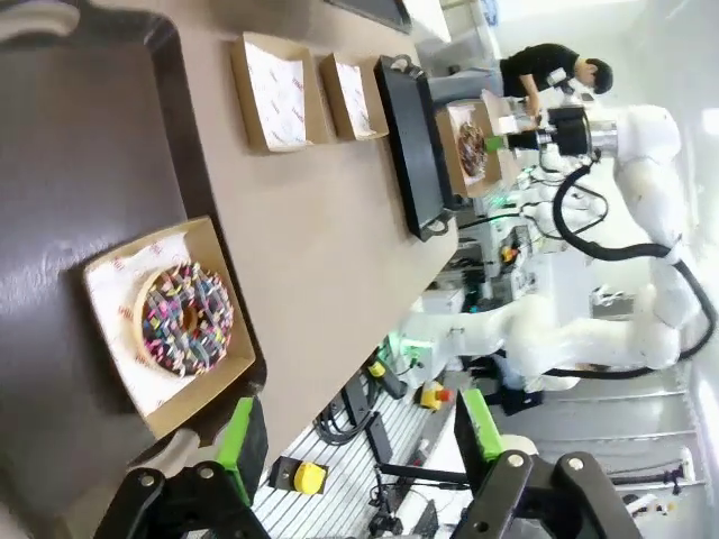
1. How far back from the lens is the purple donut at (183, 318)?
12.1 in
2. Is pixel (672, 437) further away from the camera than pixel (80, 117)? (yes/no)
Yes
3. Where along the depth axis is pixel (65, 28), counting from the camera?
9.0 in
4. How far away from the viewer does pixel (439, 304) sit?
94.6 in
